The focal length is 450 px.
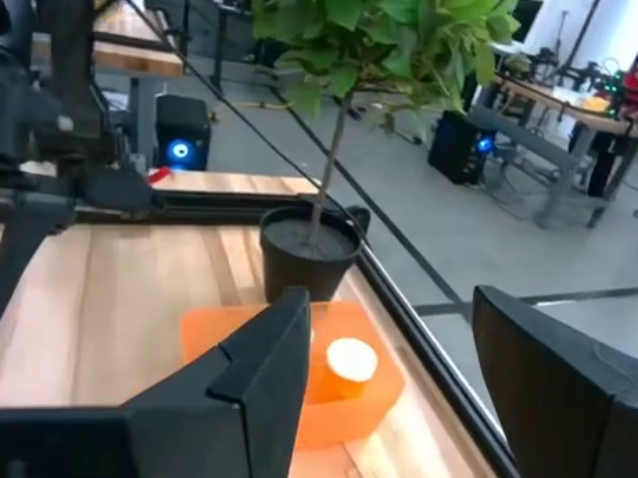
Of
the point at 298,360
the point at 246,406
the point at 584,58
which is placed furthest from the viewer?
the point at 584,58

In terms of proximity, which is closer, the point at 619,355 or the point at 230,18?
the point at 619,355

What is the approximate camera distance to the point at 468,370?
66.97 inches

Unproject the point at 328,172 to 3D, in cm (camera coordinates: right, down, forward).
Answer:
(1.1, -7.0, 47.7)

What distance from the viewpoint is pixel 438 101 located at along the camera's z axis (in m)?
0.39

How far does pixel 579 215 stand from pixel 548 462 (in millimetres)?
3896

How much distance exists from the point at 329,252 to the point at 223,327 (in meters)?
0.15

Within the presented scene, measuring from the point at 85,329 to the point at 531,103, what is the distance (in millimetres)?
3781

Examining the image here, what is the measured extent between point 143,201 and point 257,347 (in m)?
0.24

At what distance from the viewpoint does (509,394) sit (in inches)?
3.33

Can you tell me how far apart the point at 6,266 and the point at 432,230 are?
258.9 centimetres

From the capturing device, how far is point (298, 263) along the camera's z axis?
1.577 feet

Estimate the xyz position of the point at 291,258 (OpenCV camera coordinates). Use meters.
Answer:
(-0.027, 0.020, 0.479)

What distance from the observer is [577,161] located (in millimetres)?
2892

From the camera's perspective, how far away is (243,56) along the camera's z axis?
4.66m

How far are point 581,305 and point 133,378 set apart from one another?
2452 millimetres

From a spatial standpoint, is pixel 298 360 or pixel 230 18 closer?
pixel 298 360

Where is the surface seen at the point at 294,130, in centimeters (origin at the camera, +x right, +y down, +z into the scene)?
(-18.6, -87.2, 365.3)

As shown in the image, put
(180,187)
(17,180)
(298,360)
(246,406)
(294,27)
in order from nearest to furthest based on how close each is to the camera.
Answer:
(246,406)
(298,360)
(17,180)
(294,27)
(180,187)

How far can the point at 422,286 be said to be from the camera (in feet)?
7.07

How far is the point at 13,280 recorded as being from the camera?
0.26 m

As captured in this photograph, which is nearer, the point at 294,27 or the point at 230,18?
the point at 294,27

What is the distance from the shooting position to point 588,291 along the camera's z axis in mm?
2435
